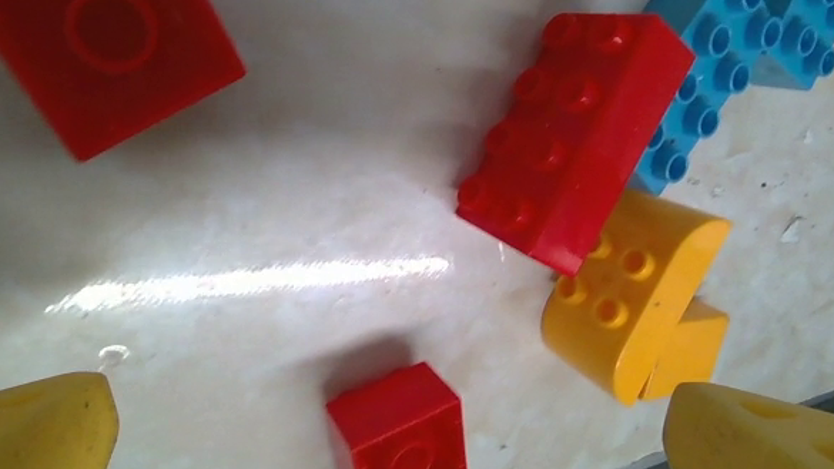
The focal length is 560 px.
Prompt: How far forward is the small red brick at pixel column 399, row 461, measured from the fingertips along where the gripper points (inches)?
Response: Looks like 1.2 inches.

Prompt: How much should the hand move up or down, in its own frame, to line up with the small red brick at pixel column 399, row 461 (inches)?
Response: In the gripper's own frame, the vertical correction needed to align with the small red brick at pixel column 399, row 461 is 2.0 inches down.

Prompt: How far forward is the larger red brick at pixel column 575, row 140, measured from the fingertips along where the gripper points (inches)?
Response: Looks like 2.2 inches.

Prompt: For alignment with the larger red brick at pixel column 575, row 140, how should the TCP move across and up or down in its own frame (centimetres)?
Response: To center the larger red brick at pixel column 575, row 140 on the tool axis, the gripper moves 4.3 centimetres to the right and 2.7 centimetres up.

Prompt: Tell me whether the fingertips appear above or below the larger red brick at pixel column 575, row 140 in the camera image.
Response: The fingertips appear below the larger red brick at pixel column 575, row 140 in the camera image.

